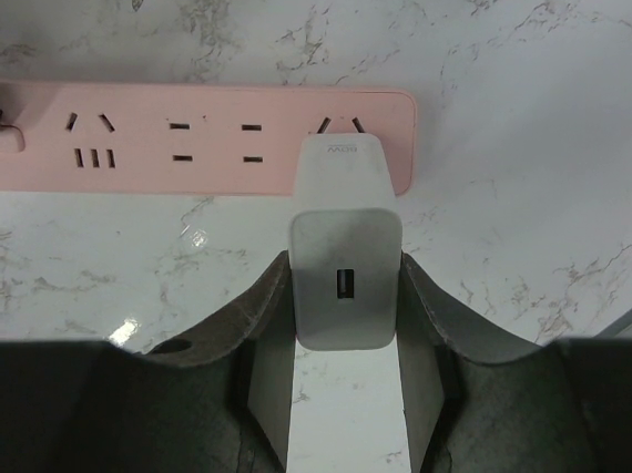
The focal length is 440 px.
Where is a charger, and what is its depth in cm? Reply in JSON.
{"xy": [346, 224], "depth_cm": 12.2}
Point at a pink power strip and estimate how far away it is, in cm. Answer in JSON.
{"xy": [80, 137], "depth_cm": 16.8}
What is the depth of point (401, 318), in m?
0.122
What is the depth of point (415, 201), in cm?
20.9
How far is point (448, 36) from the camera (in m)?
0.185
